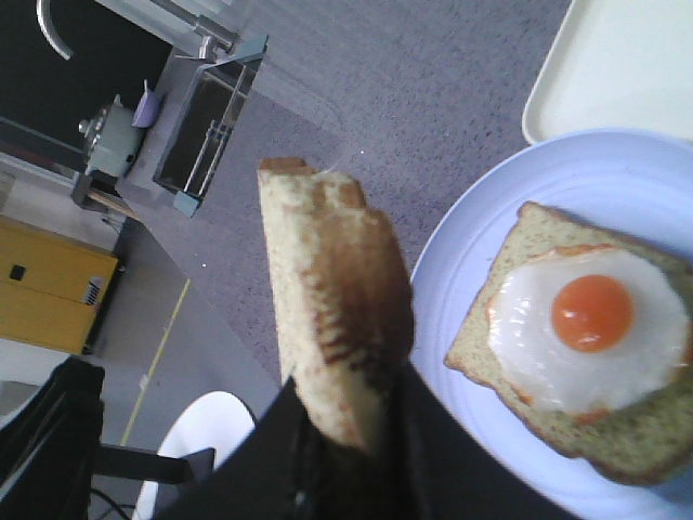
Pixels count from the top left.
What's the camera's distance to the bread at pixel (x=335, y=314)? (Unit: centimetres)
~7.7 centimetres.
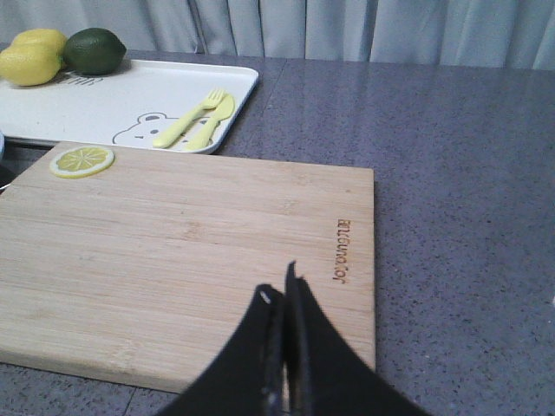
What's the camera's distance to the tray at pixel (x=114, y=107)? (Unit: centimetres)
~55.5 centimetres.
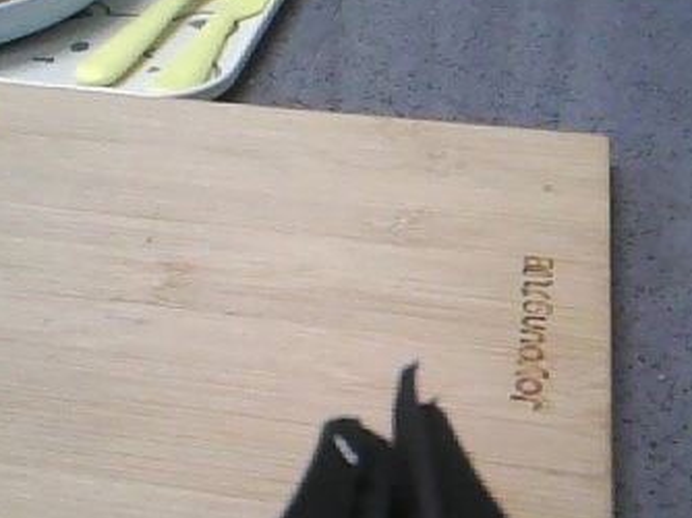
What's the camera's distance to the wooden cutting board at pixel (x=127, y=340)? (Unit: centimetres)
~31.6 centimetres.
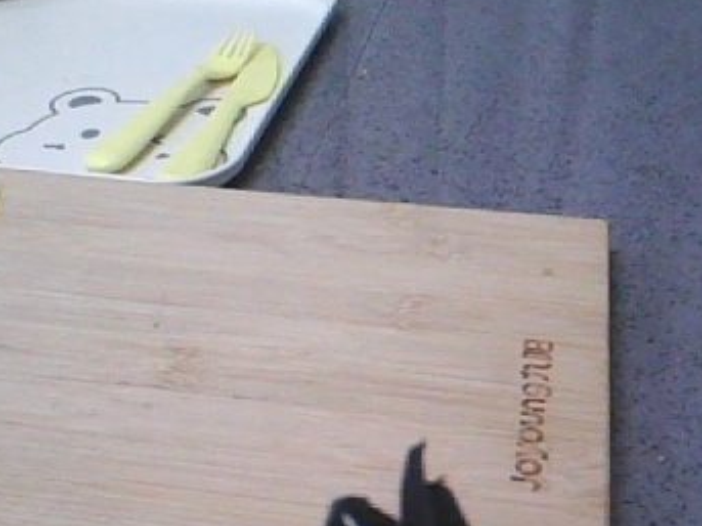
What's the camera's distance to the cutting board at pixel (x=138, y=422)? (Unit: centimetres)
~31.5 centimetres.
